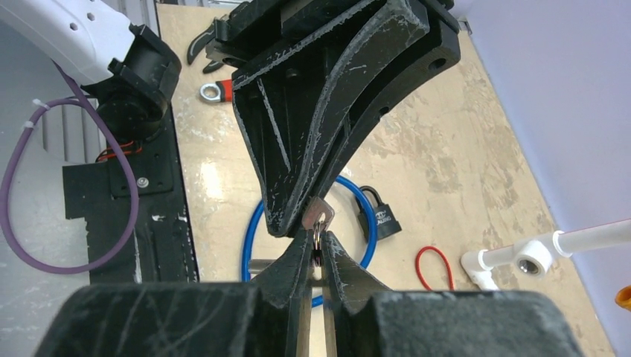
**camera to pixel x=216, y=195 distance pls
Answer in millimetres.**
443 mm

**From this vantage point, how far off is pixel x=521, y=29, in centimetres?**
71.9 cm

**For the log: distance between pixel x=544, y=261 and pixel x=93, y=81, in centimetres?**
54.0 cm

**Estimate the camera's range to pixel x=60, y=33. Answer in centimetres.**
26.6 cm

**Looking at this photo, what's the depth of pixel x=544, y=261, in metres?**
0.399 m

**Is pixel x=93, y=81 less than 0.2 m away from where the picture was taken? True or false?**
False

